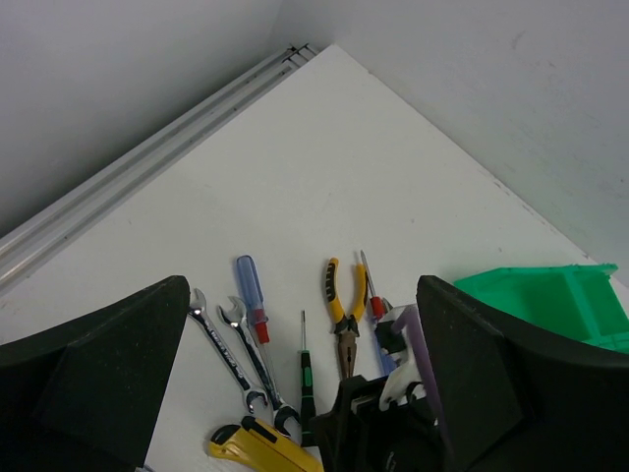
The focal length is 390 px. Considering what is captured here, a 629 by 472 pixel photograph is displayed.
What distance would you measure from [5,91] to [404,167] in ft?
1.744

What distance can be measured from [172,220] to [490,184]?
0.582 meters

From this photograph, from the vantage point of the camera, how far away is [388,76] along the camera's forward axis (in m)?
0.722

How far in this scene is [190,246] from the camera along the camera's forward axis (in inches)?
17.39

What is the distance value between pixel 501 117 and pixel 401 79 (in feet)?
0.632

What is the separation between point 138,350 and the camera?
10.8 cm

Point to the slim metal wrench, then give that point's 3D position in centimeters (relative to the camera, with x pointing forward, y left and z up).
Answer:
[224,346], at (40.5, 9.8, -11.1)

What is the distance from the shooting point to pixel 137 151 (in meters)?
0.514

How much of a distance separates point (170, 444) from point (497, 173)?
27.60 inches

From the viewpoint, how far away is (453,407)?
0.112 m

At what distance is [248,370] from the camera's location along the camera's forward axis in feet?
1.334

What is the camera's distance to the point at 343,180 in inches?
22.90

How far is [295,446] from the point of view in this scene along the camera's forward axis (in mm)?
387

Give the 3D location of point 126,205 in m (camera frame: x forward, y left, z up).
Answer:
(0.434, 0.217, 0.041)

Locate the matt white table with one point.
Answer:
[296, 167]

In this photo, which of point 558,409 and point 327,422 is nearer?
point 558,409

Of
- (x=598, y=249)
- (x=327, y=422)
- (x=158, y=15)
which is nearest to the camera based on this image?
(x=327, y=422)

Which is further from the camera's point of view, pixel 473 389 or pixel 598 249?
pixel 598 249

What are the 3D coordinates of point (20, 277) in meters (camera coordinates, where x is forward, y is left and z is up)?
(0.366, 0.287, -0.035)
